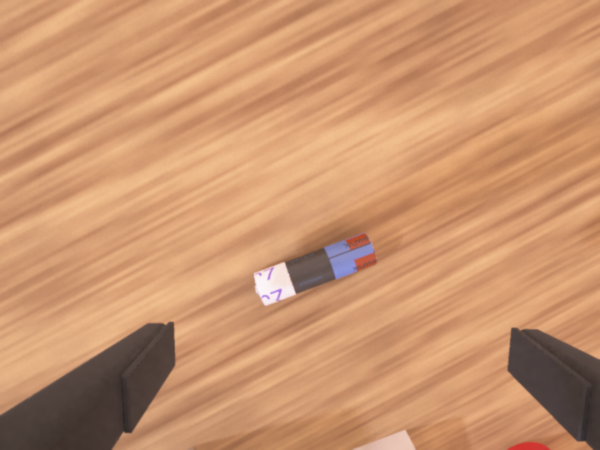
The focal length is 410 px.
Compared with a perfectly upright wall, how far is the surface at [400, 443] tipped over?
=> 0°
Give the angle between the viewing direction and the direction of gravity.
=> 15°
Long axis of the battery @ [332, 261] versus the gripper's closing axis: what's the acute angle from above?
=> 20°
